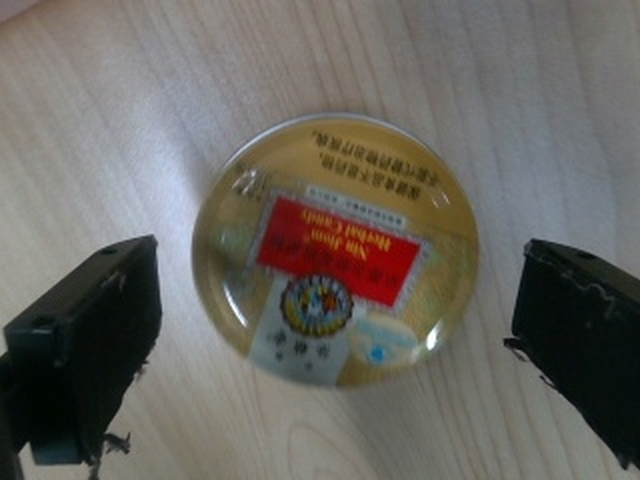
### Depth to the round gold candy tin, please. Give it in centimeters. Leave out the unit.
12.1

### Please check if the round gold candy tin's width goes beyond 5.1 centimetres.
Yes

